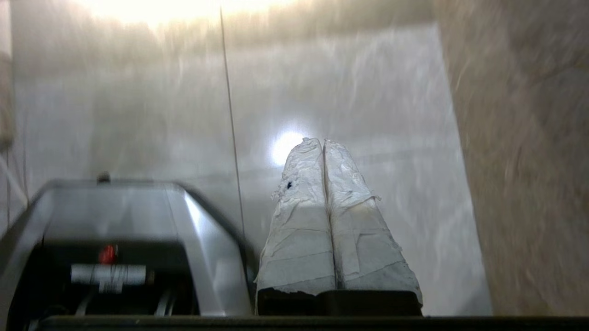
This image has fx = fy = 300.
Question: At what distance from the camera does the spot at (390, 208) appear (cm)? Round it. Leave out the unit.
Answer: 73

Question: What's the straight distance from the spot at (490, 193) over to the spot at (68, 48) (cm)? Round it. Leave out the unit.
Answer: 112

Question: how far between the spot at (454, 126) and the spot at (78, 78)
Give it in cm. Round it. Leave out the unit.
Answer: 99

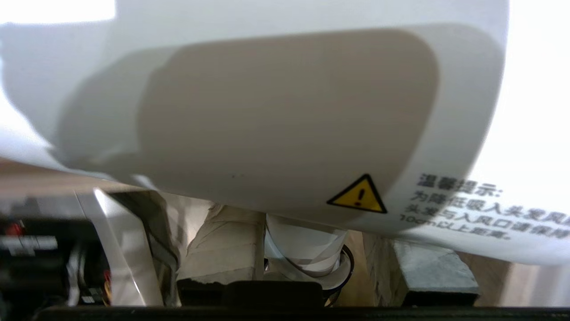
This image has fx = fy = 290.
Question: At what distance from the camera does the spot at (120, 211) appear (cm)? Round it. Leave out the unit.
Answer: 59

Question: What's the straight distance from the spot at (120, 211) over to the spot at (32, 224) (cm)? Round it. Leave out the unit.
Answer: 15

Question: how far between the spot at (98, 233) and the spot at (101, 252)
Give it in cm. Round it. Leave out the unit.
Answer: 9

